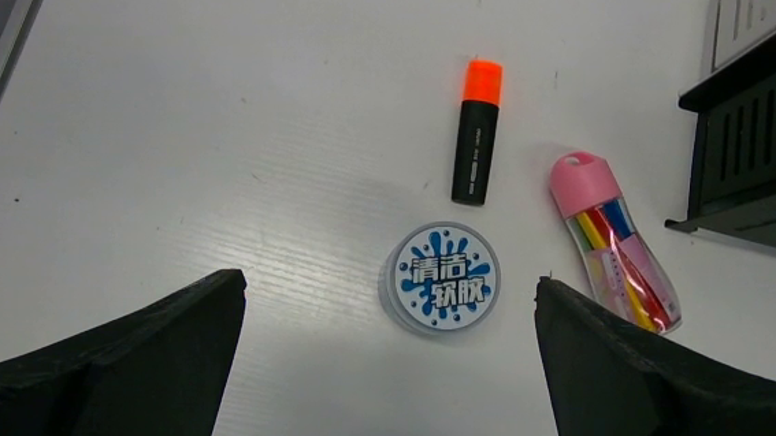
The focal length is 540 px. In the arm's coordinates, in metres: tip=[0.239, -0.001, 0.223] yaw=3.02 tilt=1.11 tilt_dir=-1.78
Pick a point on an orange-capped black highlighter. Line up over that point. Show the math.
Orange-capped black highlighter: pixel (475, 130)
Where the gripper would land: (349, 319)
Gap right in the image ≈ 0.084 m
Gap up in the image ≈ 0.131 m
Image right, in the arm's axes = (cos(yaw), sin(yaw)) = (cos(3.02), sin(3.02)) = (-0.993, 0.121)
Image up, in the arm's axes = (-sin(yaw), cos(yaw)) = (-0.121, -0.993)
Move = gap right · image right + gap up · image up = 0.084 · (-0.993, 0.121) + 0.131 · (-0.121, -0.993) = (-0.099, -0.120) m
Target = tip + move = (0.239, -0.001) + (-0.099, -0.120) = (0.140, -0.121) m
Distance to move = √((-0.099)² + (-0.120)²) = 0.156 m
Lined up before moving (within 0.02 m)? 0.156 ≥ 0.02, so no
